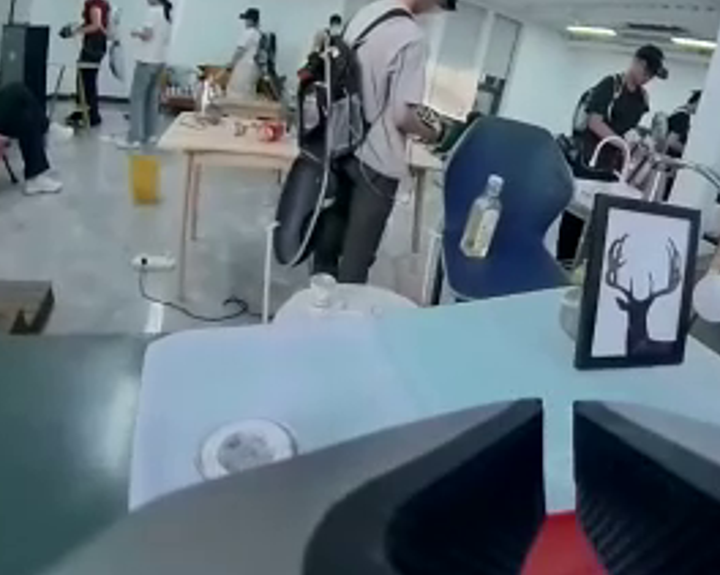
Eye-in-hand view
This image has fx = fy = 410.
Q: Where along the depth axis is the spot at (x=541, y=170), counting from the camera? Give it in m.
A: 1.121 m
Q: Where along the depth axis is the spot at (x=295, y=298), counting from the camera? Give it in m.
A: 1.313 m
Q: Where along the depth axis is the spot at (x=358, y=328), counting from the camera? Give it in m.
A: 0.478 m
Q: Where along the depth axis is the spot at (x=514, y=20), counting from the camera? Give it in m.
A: 3.884 m
